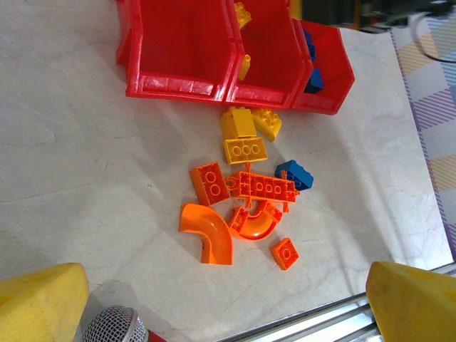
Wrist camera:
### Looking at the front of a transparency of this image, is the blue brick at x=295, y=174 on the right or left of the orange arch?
Right

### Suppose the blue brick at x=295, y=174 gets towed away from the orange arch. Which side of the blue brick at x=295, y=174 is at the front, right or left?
Right

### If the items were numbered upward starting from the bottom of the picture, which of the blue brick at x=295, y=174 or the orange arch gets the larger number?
The blue brick

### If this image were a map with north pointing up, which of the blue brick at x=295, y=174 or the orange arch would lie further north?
The blue brick

